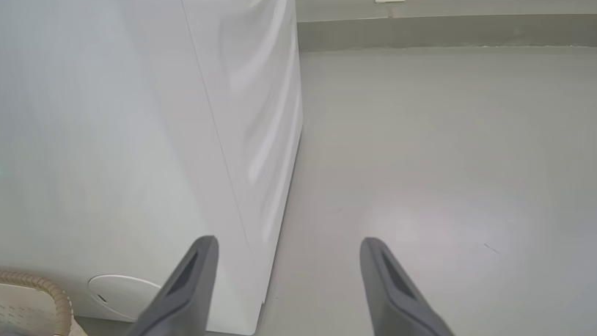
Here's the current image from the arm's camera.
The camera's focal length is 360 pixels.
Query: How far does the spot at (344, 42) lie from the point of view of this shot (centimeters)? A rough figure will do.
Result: 96
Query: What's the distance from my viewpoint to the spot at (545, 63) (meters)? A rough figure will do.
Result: 0.84
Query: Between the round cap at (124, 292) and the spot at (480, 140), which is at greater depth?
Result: spot at (480, 140)
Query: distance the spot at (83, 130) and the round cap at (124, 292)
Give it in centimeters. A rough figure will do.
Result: 20
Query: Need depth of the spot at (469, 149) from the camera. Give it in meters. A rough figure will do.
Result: 0.64
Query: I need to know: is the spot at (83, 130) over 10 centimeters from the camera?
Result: yes
